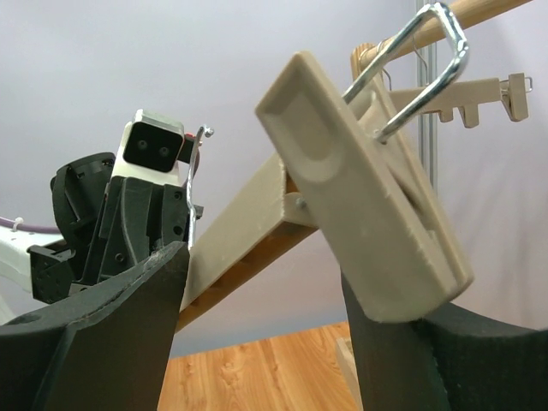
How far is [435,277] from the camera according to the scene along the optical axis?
0.062 m

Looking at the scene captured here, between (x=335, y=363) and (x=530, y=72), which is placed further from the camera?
(x=335, y=363)

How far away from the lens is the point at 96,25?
2.246ft

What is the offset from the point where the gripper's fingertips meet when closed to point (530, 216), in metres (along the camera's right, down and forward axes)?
(0.448, 0.000, 0.477)

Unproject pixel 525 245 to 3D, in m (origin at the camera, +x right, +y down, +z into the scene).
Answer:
(0.446, 0.070, 0.642)

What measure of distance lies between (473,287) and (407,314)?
846mm

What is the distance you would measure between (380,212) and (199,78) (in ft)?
2.425

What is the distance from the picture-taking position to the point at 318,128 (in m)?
0.070

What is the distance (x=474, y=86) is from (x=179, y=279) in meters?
0.424

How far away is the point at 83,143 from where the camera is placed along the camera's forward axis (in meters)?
0.719

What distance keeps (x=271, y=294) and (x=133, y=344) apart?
2.575ft

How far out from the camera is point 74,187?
334mm

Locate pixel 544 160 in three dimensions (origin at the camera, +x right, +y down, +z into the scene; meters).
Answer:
(0.439, -0.073, 0.587)

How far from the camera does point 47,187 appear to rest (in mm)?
721

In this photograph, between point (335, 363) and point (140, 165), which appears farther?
point (335, 363)

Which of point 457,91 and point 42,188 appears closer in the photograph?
point 457,91

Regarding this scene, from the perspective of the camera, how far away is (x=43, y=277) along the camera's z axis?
373 mm

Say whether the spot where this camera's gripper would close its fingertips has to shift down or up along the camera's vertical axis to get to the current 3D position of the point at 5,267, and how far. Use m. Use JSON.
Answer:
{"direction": "down", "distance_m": 0.050}

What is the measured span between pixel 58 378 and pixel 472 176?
2.699 feet

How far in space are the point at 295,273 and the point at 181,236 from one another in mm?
615

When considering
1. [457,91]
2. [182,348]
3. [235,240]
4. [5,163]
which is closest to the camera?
[235,240]

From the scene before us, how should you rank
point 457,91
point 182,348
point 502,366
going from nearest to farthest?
point 502,366 < point 457,91 < point 182,348

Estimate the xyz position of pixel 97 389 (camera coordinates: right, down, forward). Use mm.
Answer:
(-37, 38, 77)

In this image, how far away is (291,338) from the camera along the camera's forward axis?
2.721 ft

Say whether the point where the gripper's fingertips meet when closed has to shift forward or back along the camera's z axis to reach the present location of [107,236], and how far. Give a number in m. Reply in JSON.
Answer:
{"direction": "forward", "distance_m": 0.123}

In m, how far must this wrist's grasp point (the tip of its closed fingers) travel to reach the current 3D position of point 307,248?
0.720

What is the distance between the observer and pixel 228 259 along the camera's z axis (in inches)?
4.56
